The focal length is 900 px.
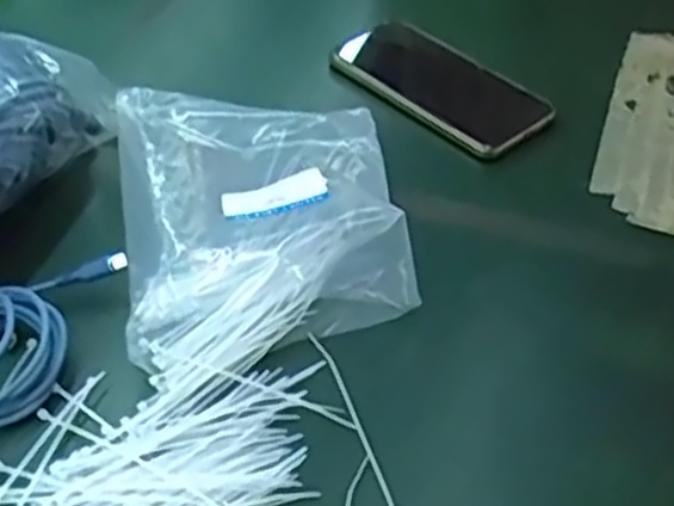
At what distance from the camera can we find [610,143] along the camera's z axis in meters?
0.617

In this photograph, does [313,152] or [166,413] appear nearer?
[166,413]

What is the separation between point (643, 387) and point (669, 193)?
15.8cm

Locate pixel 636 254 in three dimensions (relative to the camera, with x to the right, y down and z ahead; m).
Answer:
(0.181, 0.001, 0.544)

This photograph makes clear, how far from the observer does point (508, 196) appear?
1.878ft

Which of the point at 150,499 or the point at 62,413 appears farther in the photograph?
the point at 62,413

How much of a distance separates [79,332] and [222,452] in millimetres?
110

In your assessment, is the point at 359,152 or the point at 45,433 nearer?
the point at 45,433

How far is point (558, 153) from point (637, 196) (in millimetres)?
64

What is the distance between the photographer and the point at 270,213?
1.658 feet

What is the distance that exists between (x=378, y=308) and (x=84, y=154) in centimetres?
24.3

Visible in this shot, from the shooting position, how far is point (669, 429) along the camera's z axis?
1.534 feet

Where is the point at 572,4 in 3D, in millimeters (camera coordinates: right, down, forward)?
(201, -213, 773)

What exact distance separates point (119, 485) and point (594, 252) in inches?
12.05

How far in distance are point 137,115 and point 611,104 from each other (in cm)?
33.6

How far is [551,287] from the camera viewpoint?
51.5 centimetres

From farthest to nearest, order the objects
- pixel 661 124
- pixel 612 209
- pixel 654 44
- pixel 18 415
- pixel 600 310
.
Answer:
pixel 654 44 → pixel 661 124 → pixel 612 209 → pixel 600 310 → pixel 18 415

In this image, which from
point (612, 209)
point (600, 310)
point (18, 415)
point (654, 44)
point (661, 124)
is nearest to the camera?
point (18, 415)

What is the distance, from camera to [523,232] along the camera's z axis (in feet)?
1.805

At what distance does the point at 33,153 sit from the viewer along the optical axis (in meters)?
0.523

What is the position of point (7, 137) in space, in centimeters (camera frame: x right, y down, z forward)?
(-17.9, -6.3, 48.9)

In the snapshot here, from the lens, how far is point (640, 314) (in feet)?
1.673

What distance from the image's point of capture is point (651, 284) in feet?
1.719
